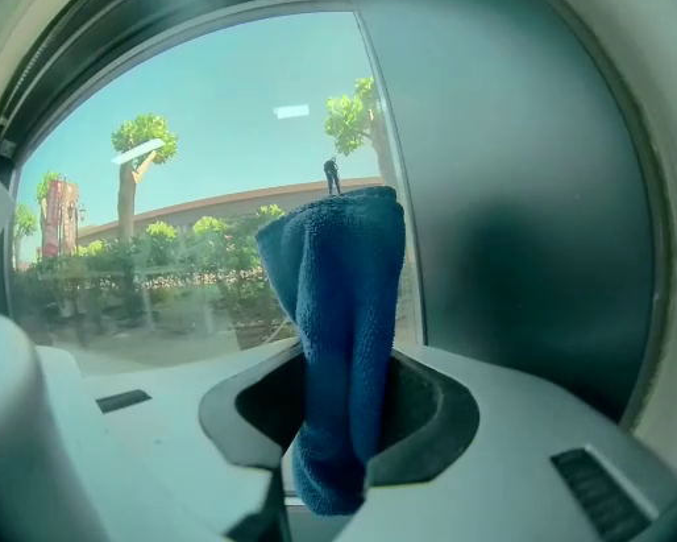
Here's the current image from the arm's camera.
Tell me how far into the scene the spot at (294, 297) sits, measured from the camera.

9.5 cm

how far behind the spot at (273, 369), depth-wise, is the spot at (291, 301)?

2.5 cm

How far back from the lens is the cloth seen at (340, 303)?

8.0 cm

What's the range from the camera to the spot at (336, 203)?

8.0 cm

